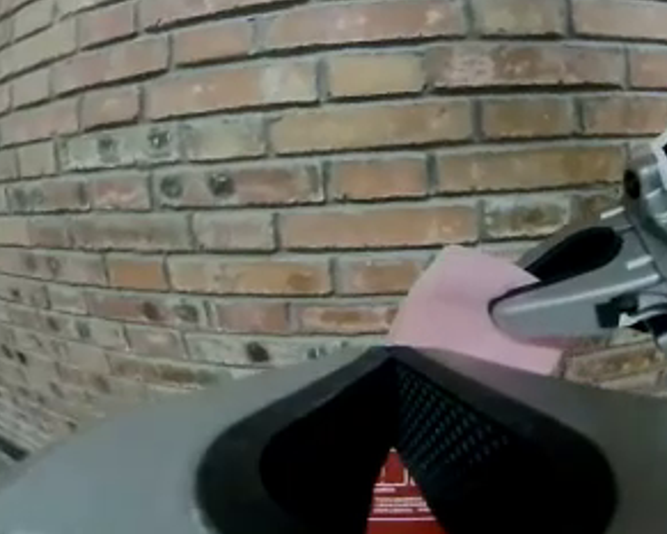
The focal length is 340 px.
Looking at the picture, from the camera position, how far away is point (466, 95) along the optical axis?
328mm

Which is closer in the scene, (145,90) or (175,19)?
(175,19)

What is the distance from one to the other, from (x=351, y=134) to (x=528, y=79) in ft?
0.69

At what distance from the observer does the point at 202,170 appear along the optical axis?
1.371ft

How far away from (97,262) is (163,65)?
325 millimetres

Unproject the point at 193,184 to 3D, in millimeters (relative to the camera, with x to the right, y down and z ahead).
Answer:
(-182, -101, 428)

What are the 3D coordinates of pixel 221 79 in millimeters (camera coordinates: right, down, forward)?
(-142, -219, 369)

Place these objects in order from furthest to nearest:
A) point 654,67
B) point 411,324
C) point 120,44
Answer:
1. point 120,44
2. point 654,67
3. point 411,324

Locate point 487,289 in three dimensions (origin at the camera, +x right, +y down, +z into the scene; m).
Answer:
(0.097, 0.017, 0.210)

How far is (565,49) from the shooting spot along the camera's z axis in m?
0.28

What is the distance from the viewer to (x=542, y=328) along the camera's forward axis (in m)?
0.19

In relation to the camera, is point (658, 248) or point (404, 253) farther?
point (404, 253)

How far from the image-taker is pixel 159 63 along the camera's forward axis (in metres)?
0.38

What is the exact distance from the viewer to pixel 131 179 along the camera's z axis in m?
0.45

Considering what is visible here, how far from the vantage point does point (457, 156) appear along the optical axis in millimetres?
352

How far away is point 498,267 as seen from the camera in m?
0.21

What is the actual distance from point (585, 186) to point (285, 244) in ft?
1.23

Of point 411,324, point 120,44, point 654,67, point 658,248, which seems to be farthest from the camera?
point 120,44

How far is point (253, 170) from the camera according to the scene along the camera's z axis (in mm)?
404

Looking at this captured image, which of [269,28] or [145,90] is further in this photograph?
[145,90]

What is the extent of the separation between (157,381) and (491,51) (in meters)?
0.70

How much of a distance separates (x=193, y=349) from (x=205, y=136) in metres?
0.32

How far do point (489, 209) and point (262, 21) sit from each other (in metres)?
0.35
